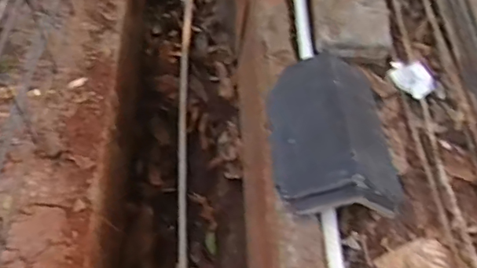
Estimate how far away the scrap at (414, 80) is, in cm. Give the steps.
Edges: (389, 78), (435, 78)
True size ≈ 11.0 cm
Apparent size = 435 - 389 = 46 px
Focal length ≈ 520 px
Distance = focal length × true size / apparent size = 520 × 11.0 / 46 = 124.3 cm
